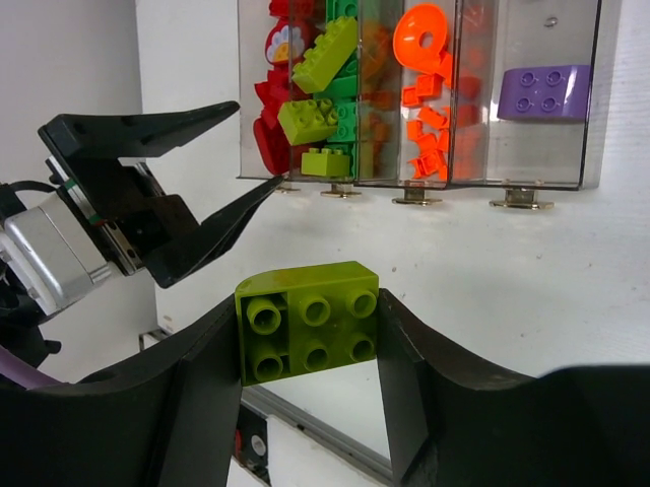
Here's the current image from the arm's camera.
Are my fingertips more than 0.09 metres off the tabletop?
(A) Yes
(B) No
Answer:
A
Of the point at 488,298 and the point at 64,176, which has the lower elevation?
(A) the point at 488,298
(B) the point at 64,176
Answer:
A
